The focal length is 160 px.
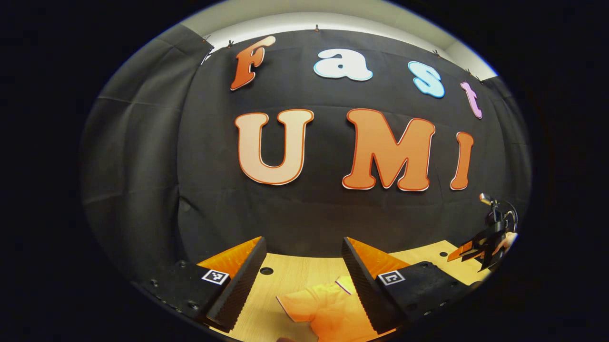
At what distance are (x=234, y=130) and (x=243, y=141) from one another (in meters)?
0.079

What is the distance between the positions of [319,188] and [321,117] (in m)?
0.293

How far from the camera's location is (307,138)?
1.719 ft

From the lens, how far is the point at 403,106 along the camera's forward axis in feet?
1.394

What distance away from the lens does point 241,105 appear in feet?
1.810

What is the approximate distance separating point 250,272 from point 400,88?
0.704 meters

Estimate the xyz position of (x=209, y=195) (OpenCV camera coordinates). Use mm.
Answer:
(-415, 105, 566)

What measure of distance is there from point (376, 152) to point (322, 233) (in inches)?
16.21

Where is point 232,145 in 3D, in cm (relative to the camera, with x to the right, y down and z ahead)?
(-30.6, -14.1, 58.4)

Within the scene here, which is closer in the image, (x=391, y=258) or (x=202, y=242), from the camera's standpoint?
(x=391, y=258)

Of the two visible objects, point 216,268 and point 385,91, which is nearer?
point 216,268

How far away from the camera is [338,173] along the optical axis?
523mm

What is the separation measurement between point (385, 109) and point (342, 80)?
197 mm

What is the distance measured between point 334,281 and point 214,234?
57.1cm

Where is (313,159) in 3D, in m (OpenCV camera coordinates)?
(0.032, -0.062, 0.533)

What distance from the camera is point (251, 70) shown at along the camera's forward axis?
0.514 meters

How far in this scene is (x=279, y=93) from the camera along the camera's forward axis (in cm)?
51.8

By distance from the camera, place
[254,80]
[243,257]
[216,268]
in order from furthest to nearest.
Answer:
[254,80] → [243,257] → [216,268]

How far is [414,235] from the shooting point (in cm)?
51.9

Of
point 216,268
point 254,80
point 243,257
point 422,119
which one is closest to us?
point 216,268

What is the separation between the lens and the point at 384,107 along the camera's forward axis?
0.444m

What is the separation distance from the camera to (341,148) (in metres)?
0.506

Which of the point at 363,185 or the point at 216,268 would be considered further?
the point at 363,185
